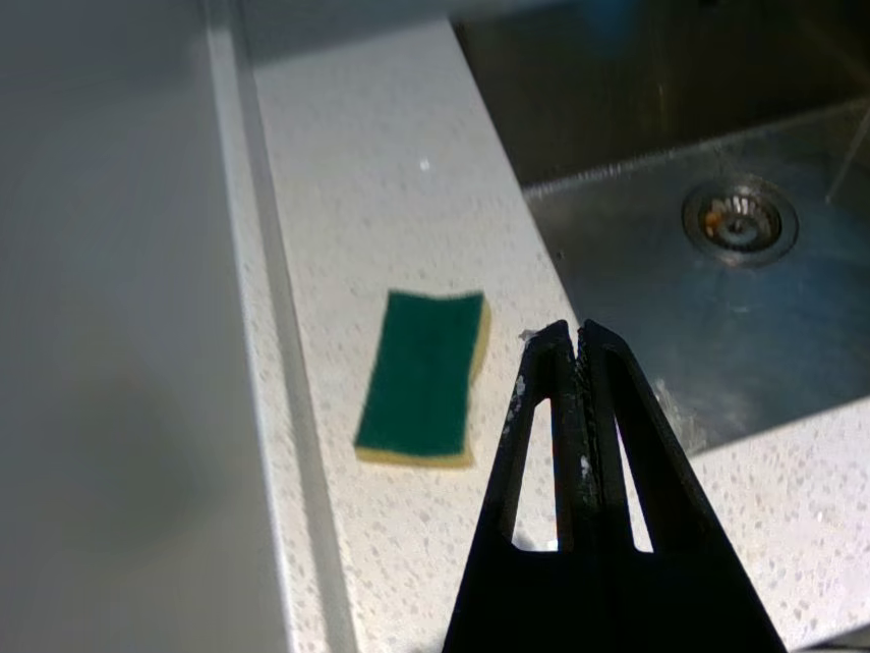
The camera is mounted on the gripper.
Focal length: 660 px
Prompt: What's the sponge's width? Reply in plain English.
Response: It measures about 54 mm.

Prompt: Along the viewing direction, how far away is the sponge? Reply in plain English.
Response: Close to 344 mm.

